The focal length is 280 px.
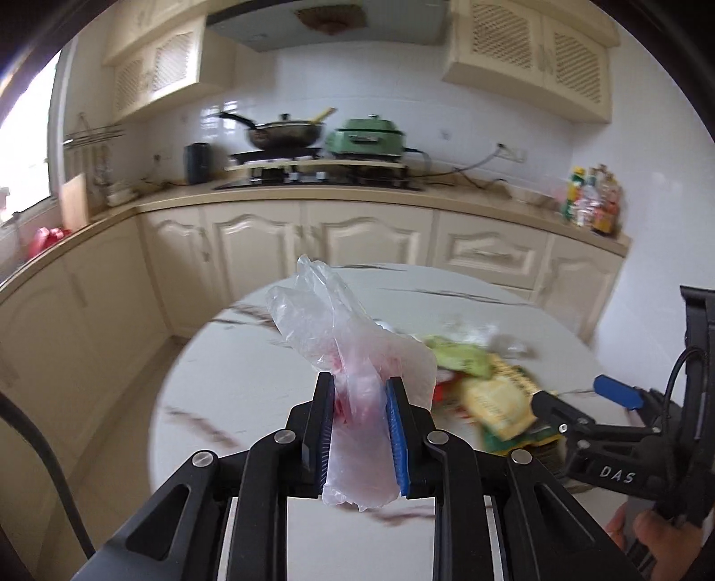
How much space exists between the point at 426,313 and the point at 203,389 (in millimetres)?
320

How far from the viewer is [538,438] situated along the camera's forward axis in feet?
0.73

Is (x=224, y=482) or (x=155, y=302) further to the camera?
(x=155, y=302)

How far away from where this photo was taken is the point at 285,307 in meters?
0.15

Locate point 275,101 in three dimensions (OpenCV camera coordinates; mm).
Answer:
(-434, -1098, 1124)

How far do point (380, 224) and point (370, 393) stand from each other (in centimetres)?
81.9

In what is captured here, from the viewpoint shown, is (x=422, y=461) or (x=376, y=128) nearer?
(x=422, y=461)

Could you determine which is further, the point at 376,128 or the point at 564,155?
the point at 564,155

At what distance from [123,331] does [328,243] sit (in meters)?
1.03

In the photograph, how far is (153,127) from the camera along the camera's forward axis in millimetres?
1176

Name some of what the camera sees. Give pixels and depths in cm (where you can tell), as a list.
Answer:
- clear plastic bag (354, 349)
- round marble table (241, 379): 29.1 cm

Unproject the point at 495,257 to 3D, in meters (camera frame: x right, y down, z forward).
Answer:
(0.459, -0.190, 0.870)

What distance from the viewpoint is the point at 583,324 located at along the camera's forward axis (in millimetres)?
949

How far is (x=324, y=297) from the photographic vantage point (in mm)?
148

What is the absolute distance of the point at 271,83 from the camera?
106.6cm

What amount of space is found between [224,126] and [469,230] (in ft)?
4.60

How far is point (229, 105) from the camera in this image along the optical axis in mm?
1133

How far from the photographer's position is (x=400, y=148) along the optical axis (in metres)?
0.86
